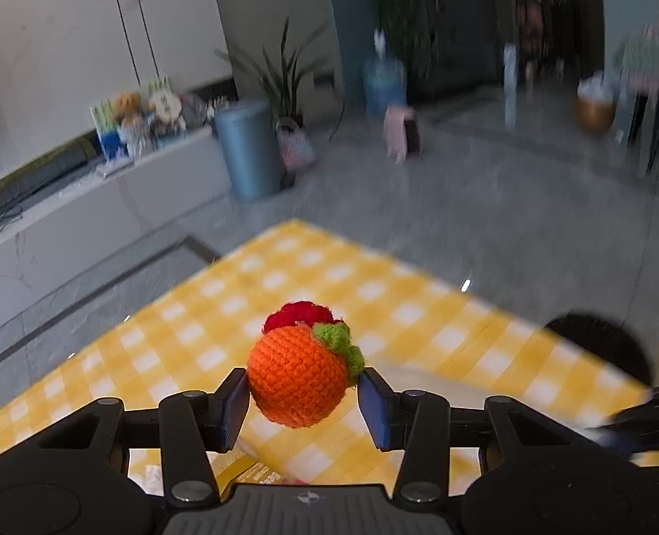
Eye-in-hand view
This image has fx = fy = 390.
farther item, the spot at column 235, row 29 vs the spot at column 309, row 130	The spot at column 309, row 130.
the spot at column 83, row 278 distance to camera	1.35 m.
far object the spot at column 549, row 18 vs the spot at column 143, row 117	The spot at column 549, row 18.
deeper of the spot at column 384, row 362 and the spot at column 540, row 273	The spot at column 540, row 273.
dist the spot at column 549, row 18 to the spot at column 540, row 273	4.65 m.
